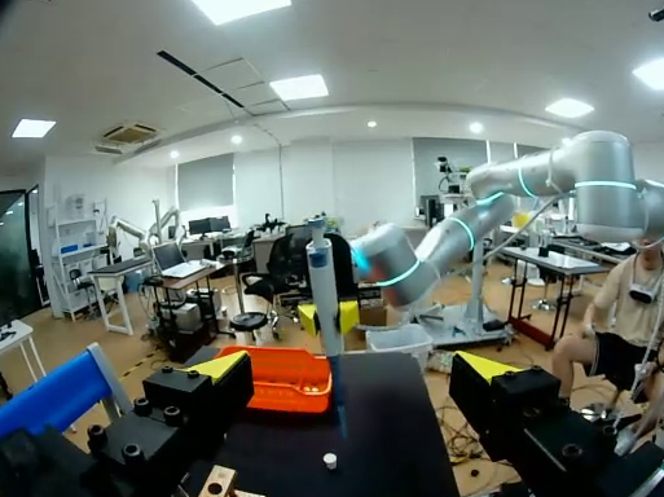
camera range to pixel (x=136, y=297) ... 3.76 m
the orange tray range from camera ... 0.65 m
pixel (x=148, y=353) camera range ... 2.07 m
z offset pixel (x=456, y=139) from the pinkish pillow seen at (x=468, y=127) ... not in the image
